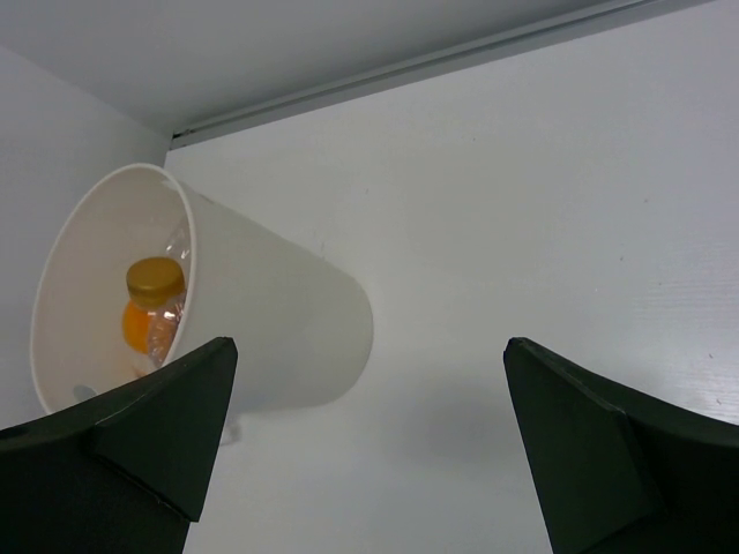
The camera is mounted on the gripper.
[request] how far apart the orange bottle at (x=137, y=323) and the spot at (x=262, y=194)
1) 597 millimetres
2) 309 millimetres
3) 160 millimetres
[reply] 2
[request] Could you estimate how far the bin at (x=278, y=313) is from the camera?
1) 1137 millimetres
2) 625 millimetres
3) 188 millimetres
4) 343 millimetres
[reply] 4
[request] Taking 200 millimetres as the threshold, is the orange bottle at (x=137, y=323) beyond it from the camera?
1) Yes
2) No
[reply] 1
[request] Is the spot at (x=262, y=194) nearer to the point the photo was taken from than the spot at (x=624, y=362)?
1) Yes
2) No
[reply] 2
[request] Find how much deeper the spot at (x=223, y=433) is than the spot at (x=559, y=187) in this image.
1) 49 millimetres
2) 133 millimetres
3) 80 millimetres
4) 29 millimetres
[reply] 2
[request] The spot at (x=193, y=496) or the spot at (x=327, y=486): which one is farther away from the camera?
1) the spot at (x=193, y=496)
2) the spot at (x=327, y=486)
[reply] 2
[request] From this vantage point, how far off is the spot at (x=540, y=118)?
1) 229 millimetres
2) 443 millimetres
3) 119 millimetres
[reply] 2
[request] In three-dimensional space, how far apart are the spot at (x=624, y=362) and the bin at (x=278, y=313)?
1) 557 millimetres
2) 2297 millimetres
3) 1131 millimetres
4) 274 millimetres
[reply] 4
